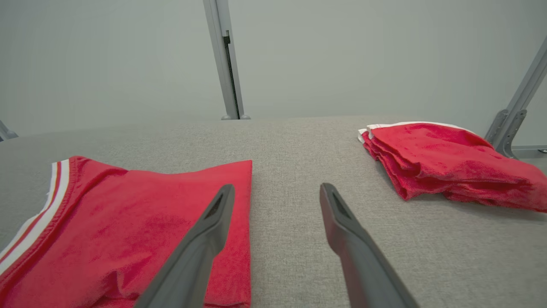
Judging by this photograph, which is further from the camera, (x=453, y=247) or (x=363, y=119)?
(x=363, y=119)

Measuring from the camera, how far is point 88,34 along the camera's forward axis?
63.7cm

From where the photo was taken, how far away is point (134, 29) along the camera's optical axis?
63.0 centimetres

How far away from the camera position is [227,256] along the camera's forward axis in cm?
16.0

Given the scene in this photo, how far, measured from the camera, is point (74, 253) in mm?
164

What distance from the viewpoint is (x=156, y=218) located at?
0.17m

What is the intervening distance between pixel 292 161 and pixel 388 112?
634 mm

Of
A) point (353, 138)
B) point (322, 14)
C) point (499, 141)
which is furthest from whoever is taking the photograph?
point (499, 141)

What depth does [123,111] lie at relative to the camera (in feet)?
2.58

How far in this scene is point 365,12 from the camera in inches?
23.19

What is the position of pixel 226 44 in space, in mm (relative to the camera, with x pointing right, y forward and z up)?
(-150, 664, 401)

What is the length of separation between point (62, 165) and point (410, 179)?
0.38m

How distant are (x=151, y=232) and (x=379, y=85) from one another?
779 millimetres

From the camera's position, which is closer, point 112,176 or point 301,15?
point 112,176

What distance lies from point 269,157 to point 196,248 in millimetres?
240

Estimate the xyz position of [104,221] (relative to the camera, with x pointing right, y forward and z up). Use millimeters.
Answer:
(-148, 180, -45)

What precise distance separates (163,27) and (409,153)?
2.461 ft

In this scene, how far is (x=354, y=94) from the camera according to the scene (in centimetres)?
72.4

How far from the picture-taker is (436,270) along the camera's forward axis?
170 mm

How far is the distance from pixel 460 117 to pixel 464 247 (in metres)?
0.81

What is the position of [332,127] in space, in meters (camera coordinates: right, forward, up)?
(0.110, 0.393, 0.080)

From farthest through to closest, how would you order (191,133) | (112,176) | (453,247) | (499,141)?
(499,141) → (191,133) → (112,176) → (453,247)

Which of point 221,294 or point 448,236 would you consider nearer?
point 221,294
